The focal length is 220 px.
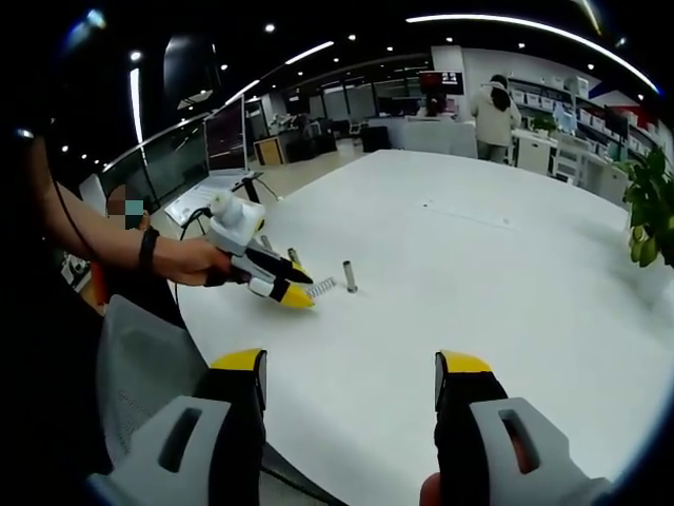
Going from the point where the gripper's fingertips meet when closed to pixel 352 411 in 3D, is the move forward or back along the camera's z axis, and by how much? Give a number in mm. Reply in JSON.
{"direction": "forward", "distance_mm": 83}

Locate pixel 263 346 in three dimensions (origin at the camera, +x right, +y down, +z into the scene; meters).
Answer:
(-0.123, 0.132, 0.299)

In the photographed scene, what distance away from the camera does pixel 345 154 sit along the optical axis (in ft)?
14.70

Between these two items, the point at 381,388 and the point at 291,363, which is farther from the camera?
the point at 291,363

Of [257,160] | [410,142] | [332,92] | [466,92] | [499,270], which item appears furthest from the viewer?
[257,160]

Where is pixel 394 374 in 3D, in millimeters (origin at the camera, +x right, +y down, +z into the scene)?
(58, 140, 238)

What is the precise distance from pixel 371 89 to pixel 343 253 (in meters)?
5.53

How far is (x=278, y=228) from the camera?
0.59 meters

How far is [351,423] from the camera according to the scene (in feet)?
0.65

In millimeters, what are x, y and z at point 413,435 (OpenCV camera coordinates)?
(71, 188, 172)

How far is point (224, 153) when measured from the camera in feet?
1.96

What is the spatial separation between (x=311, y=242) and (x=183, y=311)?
33.4cm

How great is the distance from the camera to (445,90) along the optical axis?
226.5cm

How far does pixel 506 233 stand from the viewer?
40.2 cm

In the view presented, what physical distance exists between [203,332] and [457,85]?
360.8 cm

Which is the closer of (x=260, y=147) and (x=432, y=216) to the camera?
(x=432, y=216)

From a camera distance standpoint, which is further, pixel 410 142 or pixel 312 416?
pixel 410 142

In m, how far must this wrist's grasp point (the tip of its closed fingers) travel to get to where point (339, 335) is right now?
0.18

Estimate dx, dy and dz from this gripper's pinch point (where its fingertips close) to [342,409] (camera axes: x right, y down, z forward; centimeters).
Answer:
(-0.8, 11.1, 8.7)

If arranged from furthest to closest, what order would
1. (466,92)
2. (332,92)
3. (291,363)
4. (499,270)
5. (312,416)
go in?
(332,92)
(466,92)
(499,270)
(291,363)
(312,416)

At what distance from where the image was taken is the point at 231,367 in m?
0.08

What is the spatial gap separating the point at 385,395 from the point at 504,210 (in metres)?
0.54

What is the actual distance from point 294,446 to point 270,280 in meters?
0.22

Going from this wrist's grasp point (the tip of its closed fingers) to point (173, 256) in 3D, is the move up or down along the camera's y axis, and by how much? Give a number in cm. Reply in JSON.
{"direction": "up", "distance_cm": 6.3}

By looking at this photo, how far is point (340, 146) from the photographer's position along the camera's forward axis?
16.690 feet

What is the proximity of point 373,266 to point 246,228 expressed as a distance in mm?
229

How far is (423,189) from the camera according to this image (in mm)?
636
